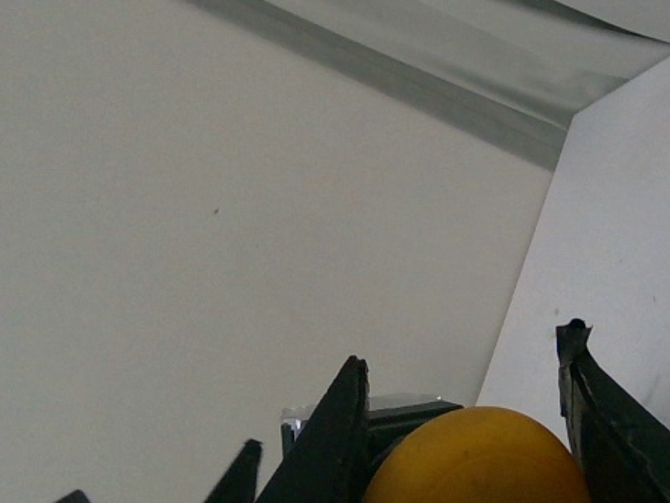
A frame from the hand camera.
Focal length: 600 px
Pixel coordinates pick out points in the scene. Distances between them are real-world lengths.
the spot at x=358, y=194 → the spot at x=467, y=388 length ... 31.3 cm
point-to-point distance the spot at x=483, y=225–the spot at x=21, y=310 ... 61.7 cm
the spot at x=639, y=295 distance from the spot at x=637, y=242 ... 6.3 cm
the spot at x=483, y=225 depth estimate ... 85.2 cm
